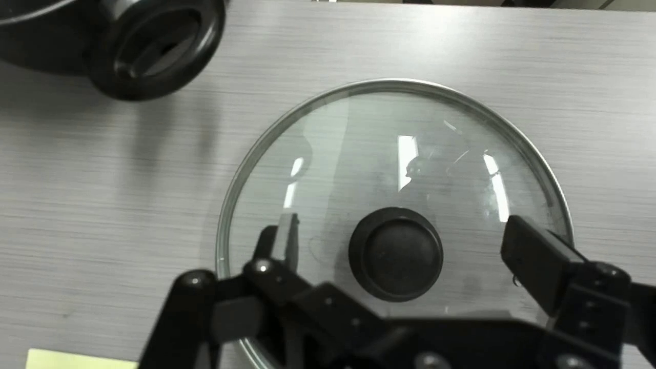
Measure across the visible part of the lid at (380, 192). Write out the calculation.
Physical span ~ 24.7 cm
Opposite edges: (244, 160), (572, 239)
Apparent span = sqrt((572 - 244)**2 + (239 - 160)**2) = 337 px
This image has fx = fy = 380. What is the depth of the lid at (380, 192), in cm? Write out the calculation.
Distance = focal length * physical span / apparent span = 380 * 24.7 / 337 = 27.9 cm
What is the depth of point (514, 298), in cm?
27.4
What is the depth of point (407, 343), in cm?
7.8
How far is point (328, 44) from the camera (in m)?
0.299
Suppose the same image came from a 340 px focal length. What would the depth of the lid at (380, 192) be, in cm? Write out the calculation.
Distance = focal length * physical span / apparent span = 340 * 24.7 / 337 = 24.9 cm
